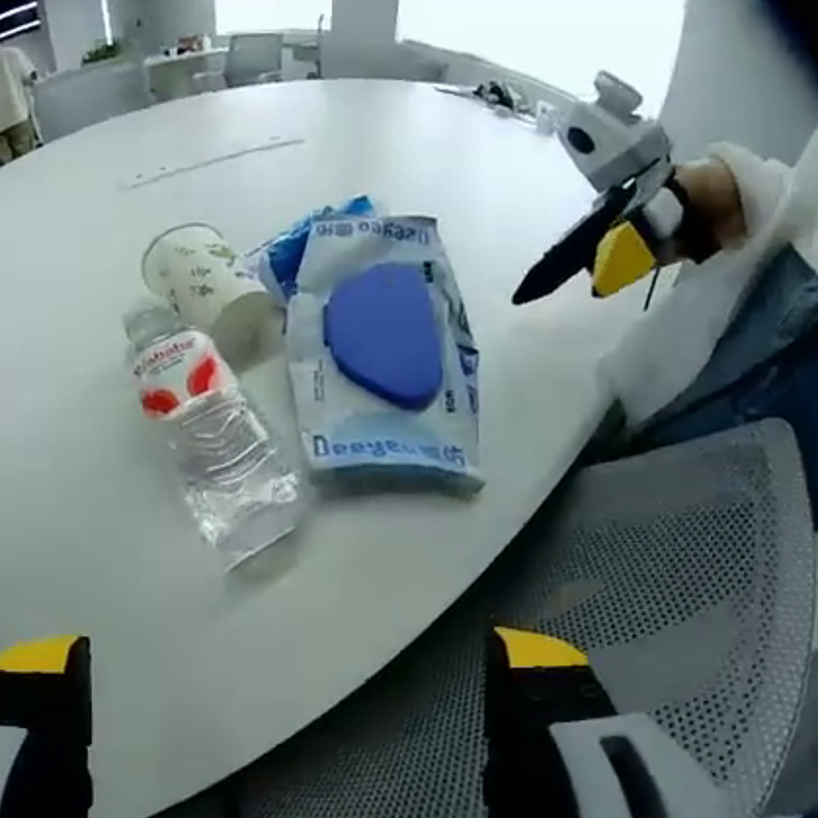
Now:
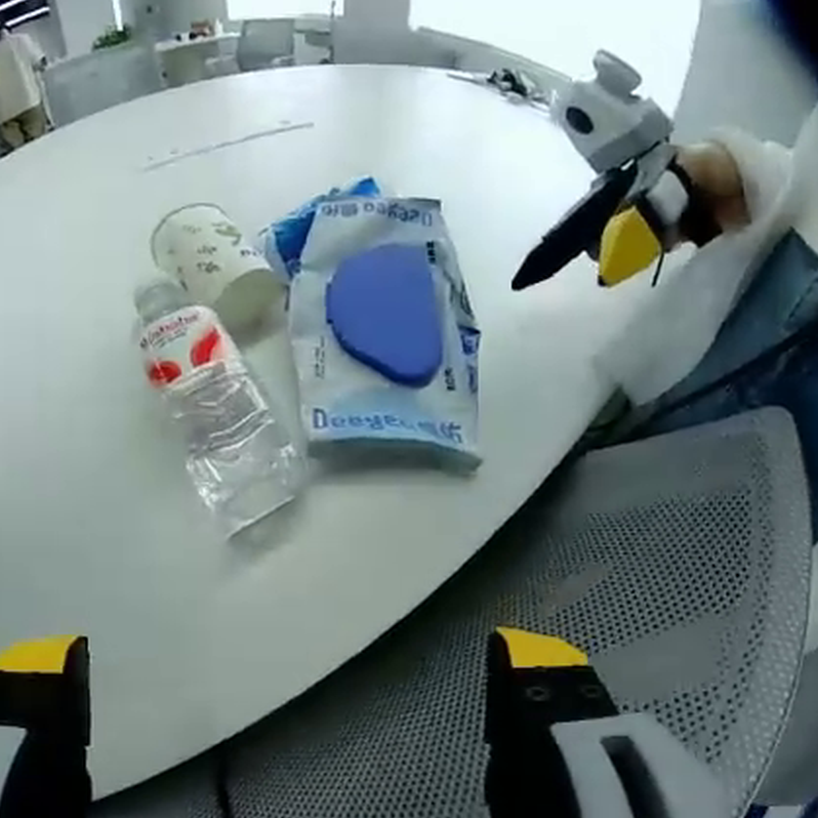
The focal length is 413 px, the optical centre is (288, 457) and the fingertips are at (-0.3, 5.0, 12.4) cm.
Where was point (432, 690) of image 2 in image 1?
[440, 717]
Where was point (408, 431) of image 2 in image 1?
[410, 456]
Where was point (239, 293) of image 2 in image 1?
[234, 317]
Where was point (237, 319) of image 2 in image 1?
[232, 342]
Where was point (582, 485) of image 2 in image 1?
[584, 499]
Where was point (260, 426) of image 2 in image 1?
[261, 458]
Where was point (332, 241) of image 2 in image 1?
[328, 261]
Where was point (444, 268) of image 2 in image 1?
[442, 287]
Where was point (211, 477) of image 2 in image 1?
[210, 509]
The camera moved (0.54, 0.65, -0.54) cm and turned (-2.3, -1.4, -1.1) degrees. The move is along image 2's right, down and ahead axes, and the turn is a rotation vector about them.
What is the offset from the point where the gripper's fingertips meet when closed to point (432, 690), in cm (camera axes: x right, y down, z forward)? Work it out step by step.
In image 1: (440, 717)
Lens distortion: too large to triangulate
Depth: about 17.1 cm
Right of the camera: about 7.1 cm
Down from the camera: about 11.5 cm
Offset = (right, down, depth) - fingertips = (7.1, 11.5, 17.1) - (-0.3, 5.0, 12.4) = (7.4, 6.5, 4.7) cm
Would closing now pinch that exact spot? no
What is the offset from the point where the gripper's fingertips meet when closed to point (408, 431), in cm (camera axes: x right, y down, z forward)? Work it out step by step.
In image 1: (410, 456)
Lens distortion: small
Without the rotation = (410, 456) rotated by (2.3, 1.4, 1.1) degrees = (421, 442)
Shift in x = 421 - 408 = 13 px
Pixels from centre = 421 - 288 = 133 px
Depth = (focal length * move right - pixels from centre * move ahead) / shift = (413 * 0.54 - 133 * (-0.54)) / 13 = (223.02 - (-71.82)) / 13 = 294.84 / 13 = 22.7 cm
Right of the camera: about 6.8 cm
Down from the camera: about -1.5 cm
Offset = (right, down, depth) - fingertips = (6.8, -1.5, 22.7) - (-0.3, 5.0, 12.4) = (7.1, -6.5, 10.3) cm
Would closing now pinch that exact spot? no
